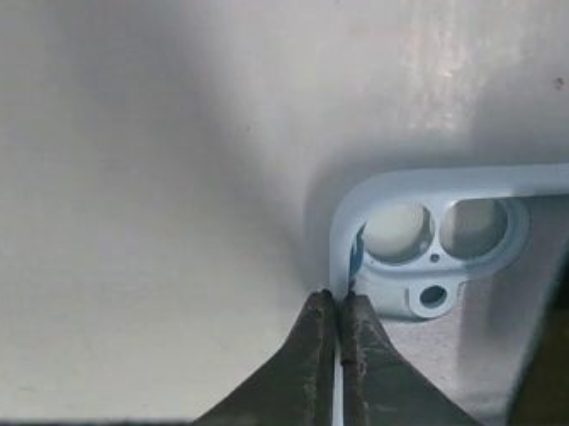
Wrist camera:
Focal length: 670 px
camera depth of point (x=179, y=387) = 16 centimetres
Euclidean point (x=248, y=2)–point (x=332, y=285) = 6 centimetres
distance camera to point (x=440, y=421) = 8 centimetres
depth to point (x=423, y=213) = 14 centimetres
point (x=332, y=285) depth estimate = 15 centimetres
viewer distance to point (x=248, y=2) = 12 centimetres
